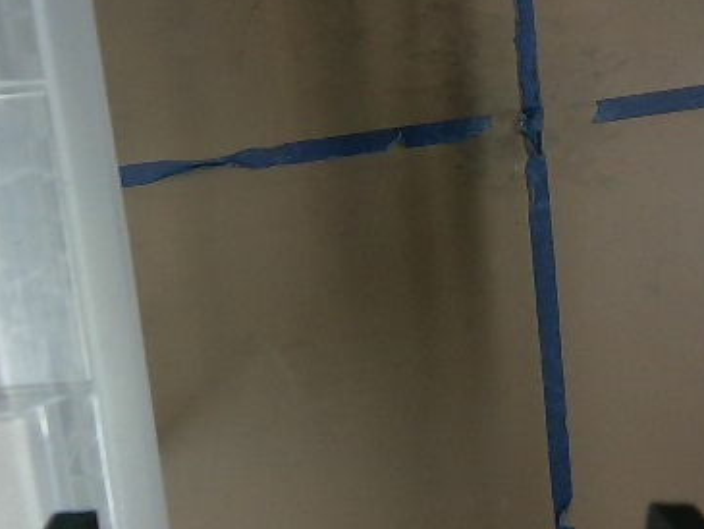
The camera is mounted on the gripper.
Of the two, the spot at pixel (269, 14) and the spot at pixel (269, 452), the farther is the spot at pixel (269, 452).
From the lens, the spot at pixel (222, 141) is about 39.6cm away.
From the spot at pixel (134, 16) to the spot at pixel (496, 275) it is 20.1cm.
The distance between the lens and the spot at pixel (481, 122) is 39.9cm.
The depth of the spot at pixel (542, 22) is 38.7cm.
